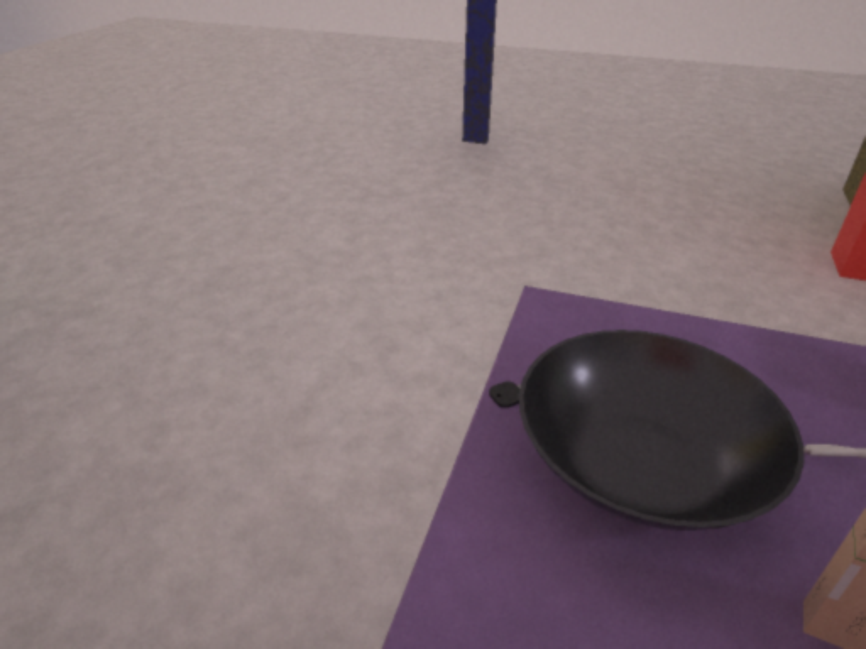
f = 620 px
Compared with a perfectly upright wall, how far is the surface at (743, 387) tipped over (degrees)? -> 29 degrees.
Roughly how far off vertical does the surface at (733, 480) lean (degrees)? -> 51 degrees.
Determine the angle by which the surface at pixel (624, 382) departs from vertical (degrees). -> 48 degrees.
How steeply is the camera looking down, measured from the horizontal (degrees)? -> 37 degrees.
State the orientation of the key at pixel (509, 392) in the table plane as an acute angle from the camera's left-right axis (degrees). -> 28 degrees.
